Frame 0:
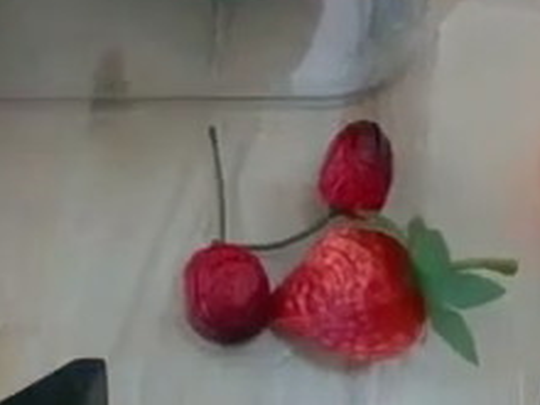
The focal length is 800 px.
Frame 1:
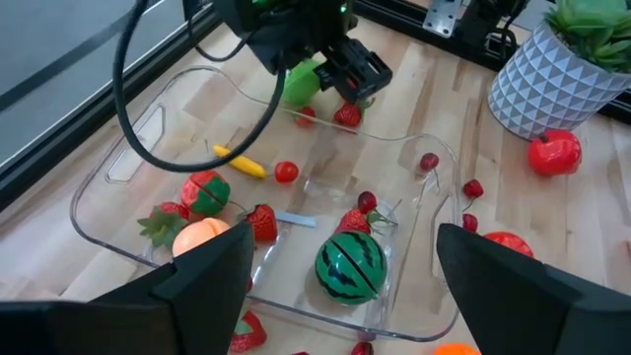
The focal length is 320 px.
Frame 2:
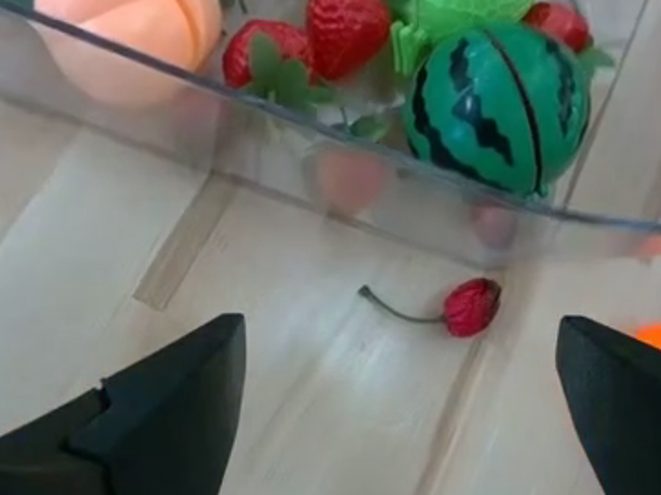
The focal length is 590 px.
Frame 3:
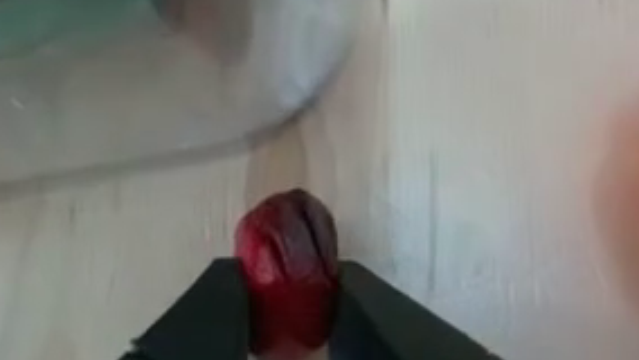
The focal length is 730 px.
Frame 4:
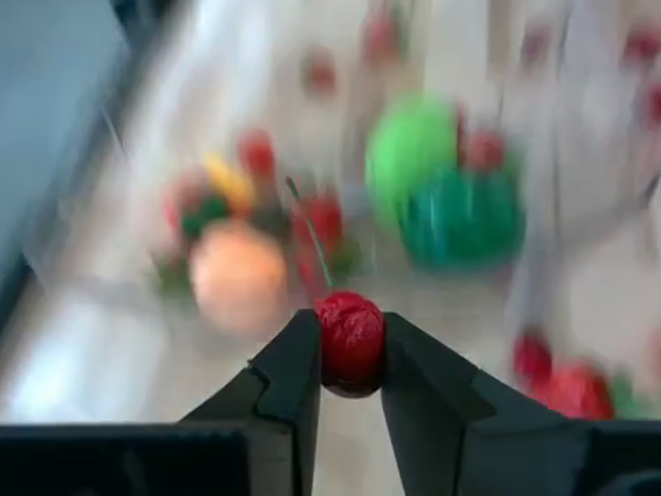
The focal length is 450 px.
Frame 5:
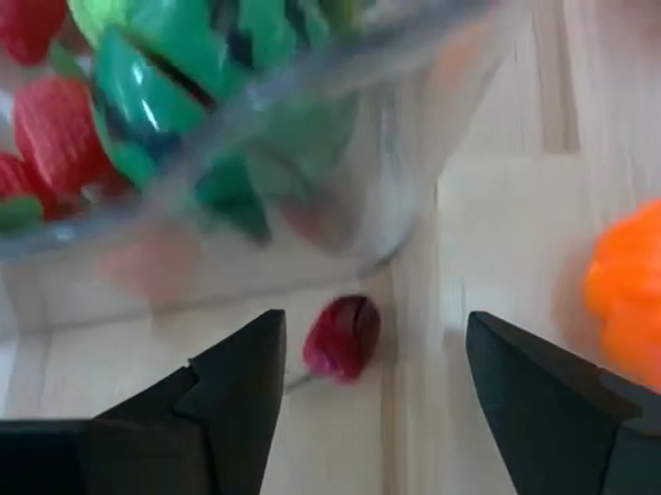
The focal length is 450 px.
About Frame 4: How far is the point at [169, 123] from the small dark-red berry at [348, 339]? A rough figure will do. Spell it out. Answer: Thirty-five centimetres
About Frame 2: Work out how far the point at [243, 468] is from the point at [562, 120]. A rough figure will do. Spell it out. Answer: Fifteen centimetres
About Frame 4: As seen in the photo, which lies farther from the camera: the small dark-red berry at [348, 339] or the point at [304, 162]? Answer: The point at [304, 162]
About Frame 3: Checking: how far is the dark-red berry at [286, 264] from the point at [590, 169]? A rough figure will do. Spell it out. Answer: Five centimetres
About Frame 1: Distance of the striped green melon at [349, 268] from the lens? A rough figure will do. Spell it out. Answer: Twenty-five centimetres
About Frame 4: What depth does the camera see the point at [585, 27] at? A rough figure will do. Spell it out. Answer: Thirty-three centimetres
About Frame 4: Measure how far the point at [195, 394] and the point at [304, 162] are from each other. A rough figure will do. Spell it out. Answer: Seventeen centimetres
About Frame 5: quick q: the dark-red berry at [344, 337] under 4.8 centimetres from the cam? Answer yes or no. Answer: No
